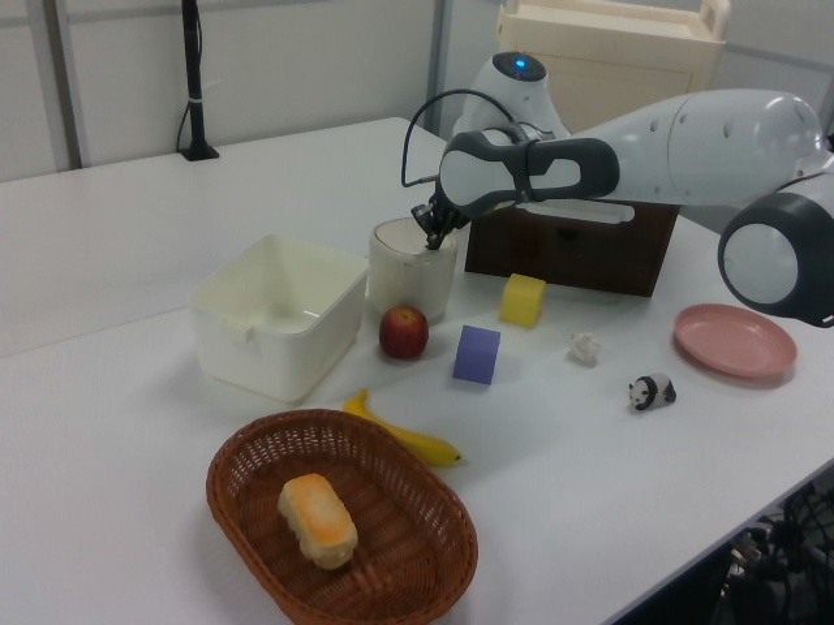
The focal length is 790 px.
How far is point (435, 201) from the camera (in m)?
1.149
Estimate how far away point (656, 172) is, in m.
0.771
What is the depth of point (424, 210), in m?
1.158
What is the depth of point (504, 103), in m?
0.972
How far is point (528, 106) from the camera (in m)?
0.962
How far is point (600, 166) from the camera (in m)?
0.792
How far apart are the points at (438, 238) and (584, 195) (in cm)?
42.9
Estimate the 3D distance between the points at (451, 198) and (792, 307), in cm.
42.9
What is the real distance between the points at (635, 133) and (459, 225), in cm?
47.1
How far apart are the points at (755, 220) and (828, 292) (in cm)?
7.9
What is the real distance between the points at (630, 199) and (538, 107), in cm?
21.0
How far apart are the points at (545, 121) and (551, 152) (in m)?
0.150
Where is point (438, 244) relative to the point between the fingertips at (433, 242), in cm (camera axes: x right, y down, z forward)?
0.8, 0.3, -1.1
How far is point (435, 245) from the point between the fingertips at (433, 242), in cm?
1.5
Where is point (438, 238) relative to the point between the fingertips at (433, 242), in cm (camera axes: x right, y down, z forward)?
0.7, -0.4, -2.8
